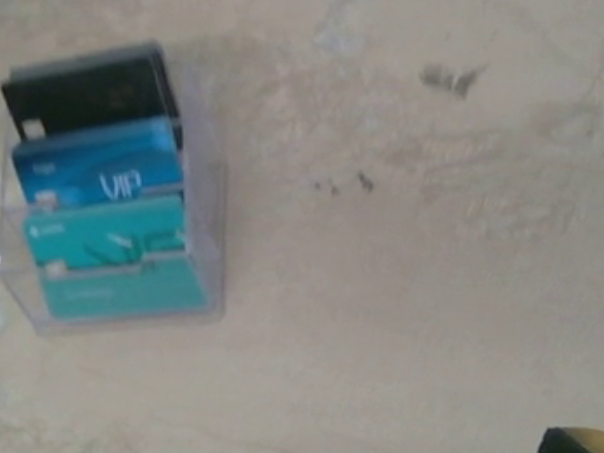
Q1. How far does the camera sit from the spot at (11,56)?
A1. Somewhere near 46.1 centimetres.

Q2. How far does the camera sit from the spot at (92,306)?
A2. Somewhere near 34.3 centimetres.

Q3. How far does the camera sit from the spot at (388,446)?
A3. Somewhere near 30.0 centimetres.

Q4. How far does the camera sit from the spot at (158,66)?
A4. Somewhere near 32.9 centimetres.

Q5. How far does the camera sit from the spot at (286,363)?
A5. Somewhere near 32.6 centimetres.

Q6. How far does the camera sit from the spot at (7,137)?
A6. Somewhere near 42.6 centimetres.

